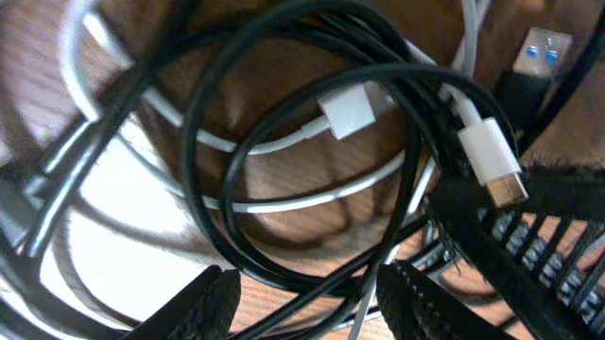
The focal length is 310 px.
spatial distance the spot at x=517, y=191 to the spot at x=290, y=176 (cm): 6.6
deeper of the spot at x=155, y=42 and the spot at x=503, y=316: spot at x=503, y=316
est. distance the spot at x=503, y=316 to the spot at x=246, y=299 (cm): 16.7
